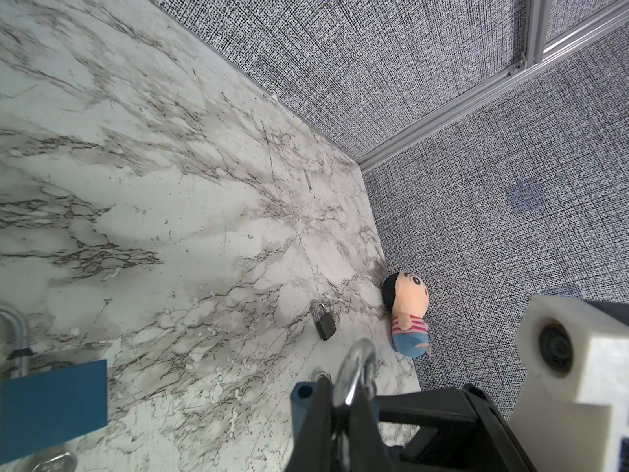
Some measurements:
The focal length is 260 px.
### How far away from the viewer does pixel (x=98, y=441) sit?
183 mm

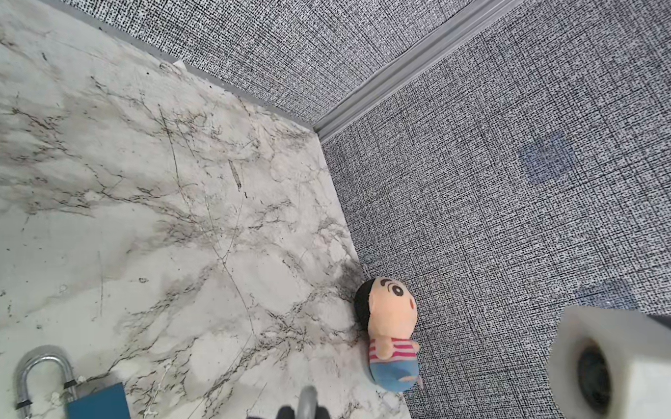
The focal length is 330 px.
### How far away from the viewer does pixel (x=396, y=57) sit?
708 mm

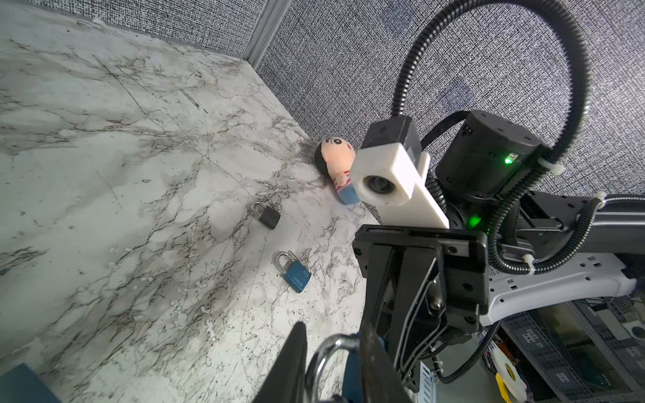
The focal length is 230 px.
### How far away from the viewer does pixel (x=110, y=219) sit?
236 mm

